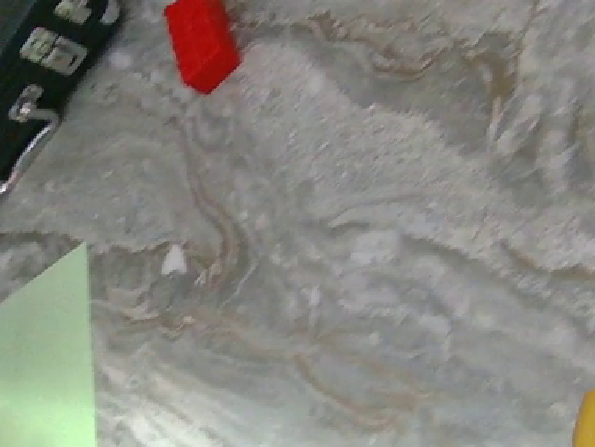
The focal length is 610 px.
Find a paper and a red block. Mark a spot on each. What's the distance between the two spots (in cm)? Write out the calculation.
Paper: pixel (24, 372), depth: about 43.1 cm
Red block: pixel (203, 44), depth: about 34.5 cm
Gap across the image: about 25.2 cm
Depth gap = 43.1 - 34.5 = 8.6 cm
Straight-line distance = sqrt(gap across the image^2 + depth gap^2) = sqrt(25.2^2 + 8.6^2) = 26.6 cm
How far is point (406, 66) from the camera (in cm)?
27.0
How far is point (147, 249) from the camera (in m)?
0.367
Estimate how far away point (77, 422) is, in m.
0.373
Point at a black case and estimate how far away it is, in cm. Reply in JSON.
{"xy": [24, 19], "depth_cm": 42.0}
